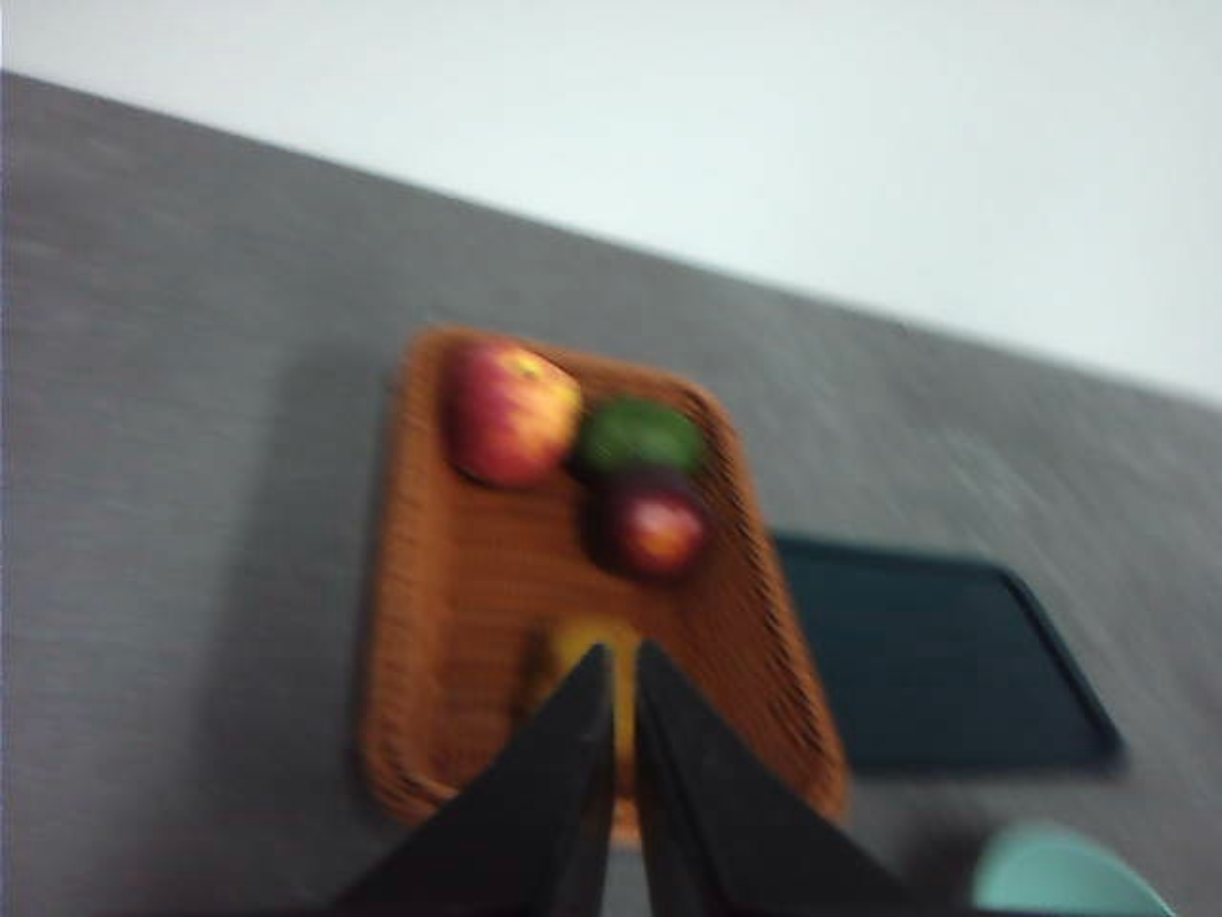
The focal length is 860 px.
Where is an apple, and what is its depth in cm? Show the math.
Location: (510, 402)
Edges: (513, 341), (513, 486)
Size in the image = 486 - 341 = 145 px
True size ≈ 7.9 cm
Distance = focal length · true size / size in the image = 860 · 7.9 / 145 = 46.9 cm
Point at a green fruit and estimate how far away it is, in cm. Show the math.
Location: (631, 430)
Edges: (581, 435), (701, 435)
Size in the image = 701 - 581 = 120 px
True size ≈ 7.0 cm
Distance = focal length · true size / size in the image = 860 · 7.0 / 120 = 50.2 cm
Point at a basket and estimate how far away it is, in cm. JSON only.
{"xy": [482, 562], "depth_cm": 43.9}
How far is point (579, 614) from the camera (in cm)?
44.0
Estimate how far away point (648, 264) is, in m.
0.778
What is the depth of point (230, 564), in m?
0.396
